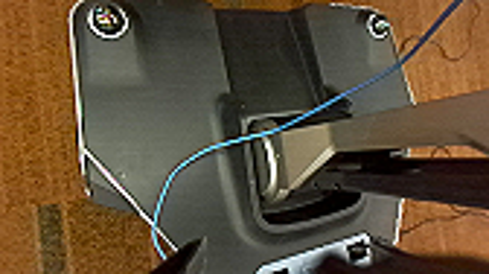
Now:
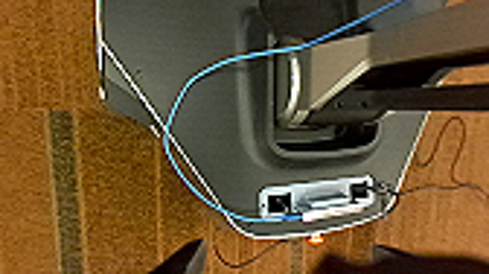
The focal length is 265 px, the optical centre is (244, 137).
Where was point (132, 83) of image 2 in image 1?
[116, 184]
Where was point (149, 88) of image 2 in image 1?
[134, 187]
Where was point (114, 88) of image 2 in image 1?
[100, 189]
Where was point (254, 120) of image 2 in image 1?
[239, 201]
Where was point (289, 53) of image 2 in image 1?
[262, 138]
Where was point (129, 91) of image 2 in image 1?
[114, 192]
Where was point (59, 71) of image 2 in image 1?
[47, 166]
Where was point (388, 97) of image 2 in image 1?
[356, 180]
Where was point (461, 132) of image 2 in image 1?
hidden
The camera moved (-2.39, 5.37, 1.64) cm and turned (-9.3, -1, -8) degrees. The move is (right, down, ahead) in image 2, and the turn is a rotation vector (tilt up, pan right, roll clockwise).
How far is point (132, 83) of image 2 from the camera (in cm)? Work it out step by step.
Match in image 1: (116, 184)
Lens distortion: small
Corrected for the turn = (116, 184) rotated by (9.3, 1, 8) degrees = (121, 123)
Disparity in y = 123 - 83 = 40 px
Pixels from centre = 123 - 137 = -14 px
Depth = (focal length * move down - pixels from centre * move ahead) / disparity = (265 * 5.37 - (-14) * 1.64) / 40 = (1423.05 - (-22.96)) / 40 = 1446.01 / 40 = 36.2 cm
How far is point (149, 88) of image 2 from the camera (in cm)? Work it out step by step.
Match in image 1: (134, 187)
Lens distortion: small
Corrected for the turn = (134, 187) rotated by (9.3, 1, 8) degrees = (138, 128)
Disparity in y = 128 - 88 = 40 px
Pixels from centre = 128 - 137 = -9 px
Depth = (focal length * move down - pixels from centre * move ahead) / disparity = (265 * 5.37 - (-9) * 1.64) / 40 = (1423.05 - (-14.76)) / 40 = 1437.81 / 40 = 35.9 cm
